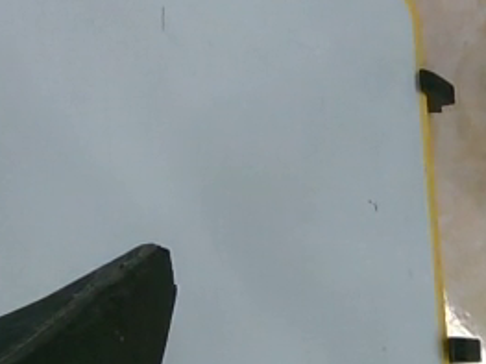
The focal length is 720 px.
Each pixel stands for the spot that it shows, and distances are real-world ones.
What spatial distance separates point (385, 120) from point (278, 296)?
0.400ft

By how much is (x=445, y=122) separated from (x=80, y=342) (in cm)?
36.7

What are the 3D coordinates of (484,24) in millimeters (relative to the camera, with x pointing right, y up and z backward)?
(161, 105, -462)

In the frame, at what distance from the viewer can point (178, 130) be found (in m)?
0.299

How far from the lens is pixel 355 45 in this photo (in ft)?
1.241

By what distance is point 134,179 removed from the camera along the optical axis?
28.3 cm

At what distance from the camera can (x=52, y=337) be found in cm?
10.2

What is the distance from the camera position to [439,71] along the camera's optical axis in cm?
44.9

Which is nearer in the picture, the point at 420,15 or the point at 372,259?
the point at 372,259

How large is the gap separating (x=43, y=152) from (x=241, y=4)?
120 mm

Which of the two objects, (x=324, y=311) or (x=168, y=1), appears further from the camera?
(x=324, y=311)

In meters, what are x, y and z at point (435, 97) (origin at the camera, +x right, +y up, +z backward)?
(0.111, 0.049, -0.408)

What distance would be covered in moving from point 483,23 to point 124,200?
11.64 inches

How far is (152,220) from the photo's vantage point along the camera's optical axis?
0.932ft

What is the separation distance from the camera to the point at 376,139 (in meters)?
0.373

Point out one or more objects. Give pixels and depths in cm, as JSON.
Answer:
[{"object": "board", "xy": [194, 185], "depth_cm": 29.9}]

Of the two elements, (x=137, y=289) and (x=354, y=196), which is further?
(x=354, y=196)

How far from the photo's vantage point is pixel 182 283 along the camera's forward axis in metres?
0.287
